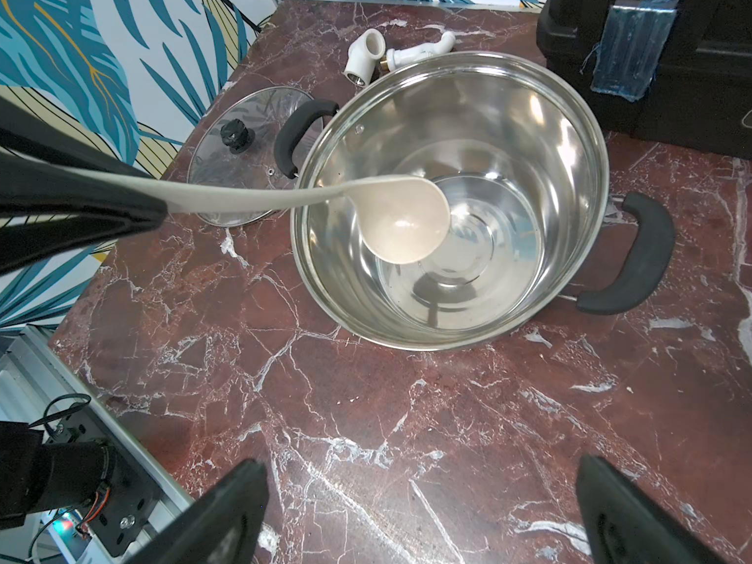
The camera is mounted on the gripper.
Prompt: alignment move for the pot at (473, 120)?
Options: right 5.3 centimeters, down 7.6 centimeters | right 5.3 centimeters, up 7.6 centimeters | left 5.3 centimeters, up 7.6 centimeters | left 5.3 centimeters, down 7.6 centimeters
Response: right 5.3 centimeters, up 7.6 centimeters

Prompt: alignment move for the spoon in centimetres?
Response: left 1.6 centimeters, up 1.6 centimeters

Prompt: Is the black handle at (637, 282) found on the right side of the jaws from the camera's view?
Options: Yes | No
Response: Yes

